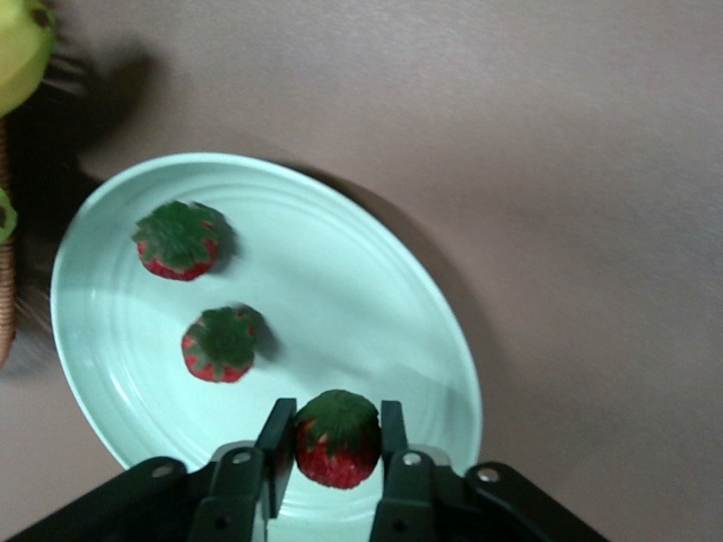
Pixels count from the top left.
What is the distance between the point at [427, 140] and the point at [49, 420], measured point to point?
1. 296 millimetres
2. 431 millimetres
1
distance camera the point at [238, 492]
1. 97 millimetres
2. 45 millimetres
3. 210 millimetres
1
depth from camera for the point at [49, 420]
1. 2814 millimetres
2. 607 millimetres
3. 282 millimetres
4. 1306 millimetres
3
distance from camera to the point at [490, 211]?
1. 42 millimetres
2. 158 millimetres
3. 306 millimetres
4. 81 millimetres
2
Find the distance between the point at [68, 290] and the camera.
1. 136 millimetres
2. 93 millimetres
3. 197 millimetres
3
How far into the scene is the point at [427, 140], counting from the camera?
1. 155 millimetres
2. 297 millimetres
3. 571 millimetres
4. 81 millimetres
1
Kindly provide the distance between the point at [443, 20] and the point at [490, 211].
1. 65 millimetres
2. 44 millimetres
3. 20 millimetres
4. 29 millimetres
1
